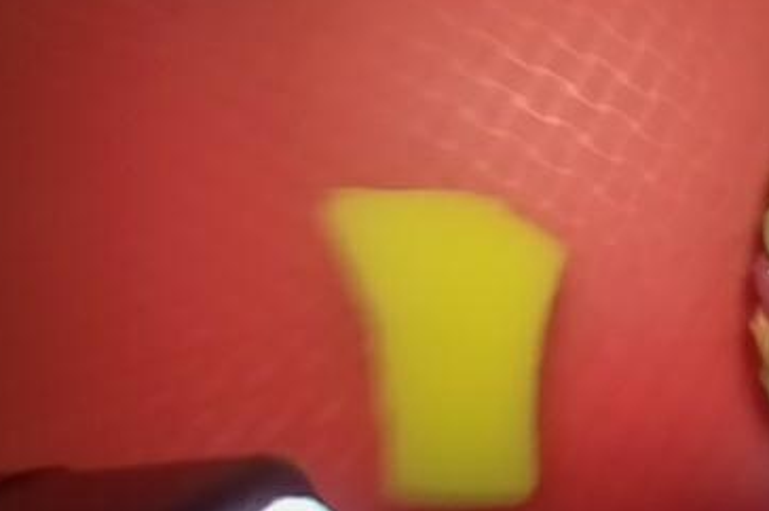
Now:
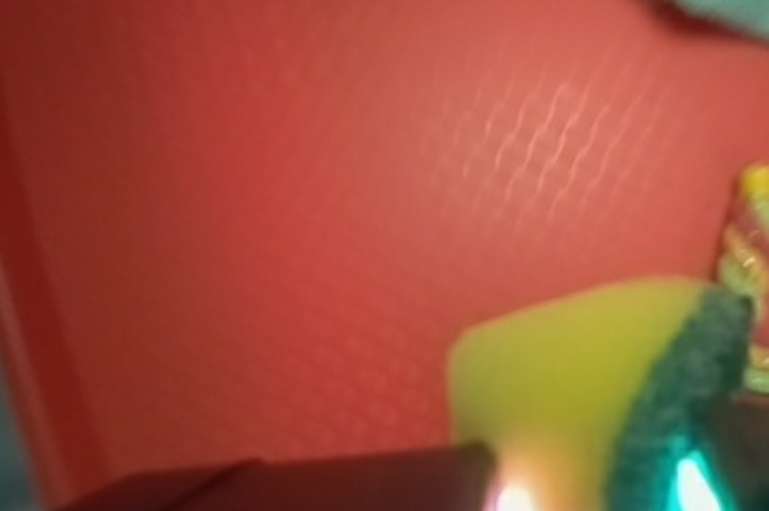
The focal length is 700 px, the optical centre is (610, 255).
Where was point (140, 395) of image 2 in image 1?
out of view
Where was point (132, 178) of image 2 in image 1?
out of view
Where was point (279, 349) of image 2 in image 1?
[77, 318]
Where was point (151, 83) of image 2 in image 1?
out of view
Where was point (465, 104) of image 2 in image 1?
out of view
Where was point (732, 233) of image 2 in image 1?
out of view
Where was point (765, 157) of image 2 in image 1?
out of view
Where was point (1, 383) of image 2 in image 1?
out of view
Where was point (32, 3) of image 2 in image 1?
out of view
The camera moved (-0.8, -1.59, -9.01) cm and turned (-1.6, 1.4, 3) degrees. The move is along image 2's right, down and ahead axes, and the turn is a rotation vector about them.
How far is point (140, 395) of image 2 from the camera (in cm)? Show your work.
Match in image 1: out of view, so can't triangulate
Depth by eye ~ 22.8 cm
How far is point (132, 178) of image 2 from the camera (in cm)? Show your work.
Match in image 1: out of view, so can't triangulate
Depth by eye ~ 23.1 cm
